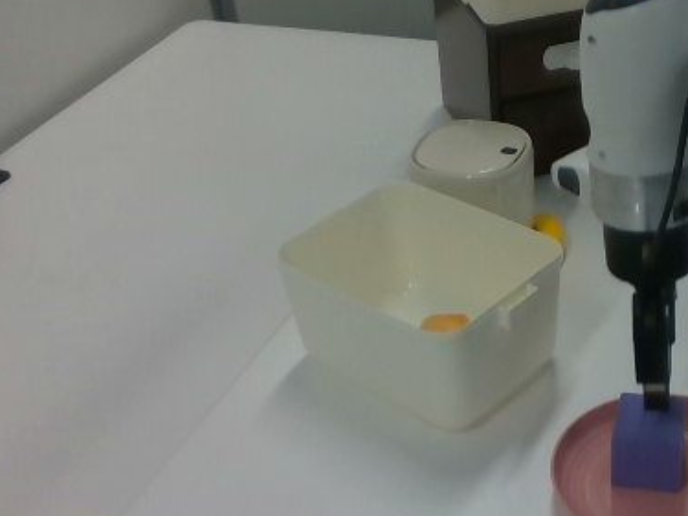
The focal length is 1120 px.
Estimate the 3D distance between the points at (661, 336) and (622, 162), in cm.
14.2
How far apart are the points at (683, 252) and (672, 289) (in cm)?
6.8
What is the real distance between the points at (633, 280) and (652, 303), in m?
0.03
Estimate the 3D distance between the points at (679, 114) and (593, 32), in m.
0.09
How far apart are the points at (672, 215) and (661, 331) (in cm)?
9.1
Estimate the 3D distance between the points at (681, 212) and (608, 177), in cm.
6.2
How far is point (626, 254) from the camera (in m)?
0.87
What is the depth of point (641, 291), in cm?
88.4
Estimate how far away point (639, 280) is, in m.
0.88
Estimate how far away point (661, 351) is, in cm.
87.2
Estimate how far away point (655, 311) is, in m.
0.89
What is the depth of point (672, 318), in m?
0.90
